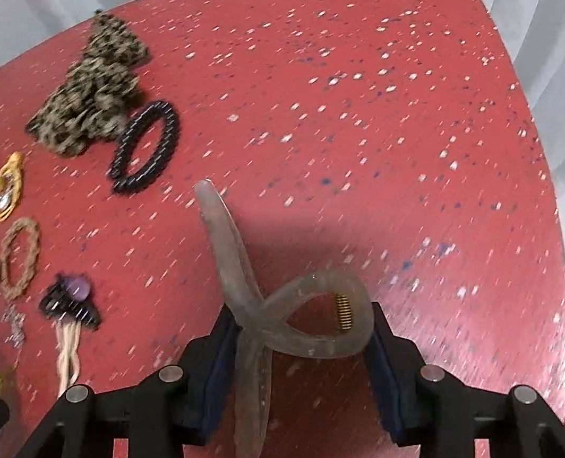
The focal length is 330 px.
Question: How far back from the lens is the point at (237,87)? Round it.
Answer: 20 centimetres.

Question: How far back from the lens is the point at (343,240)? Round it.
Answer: 16 centimetres.

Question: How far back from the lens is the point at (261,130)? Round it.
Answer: 18 centimetres.

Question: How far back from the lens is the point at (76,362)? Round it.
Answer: 15 centimetres.

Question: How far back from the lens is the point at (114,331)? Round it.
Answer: 16 centimetres.

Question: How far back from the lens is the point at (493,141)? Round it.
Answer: 16 centimetres.

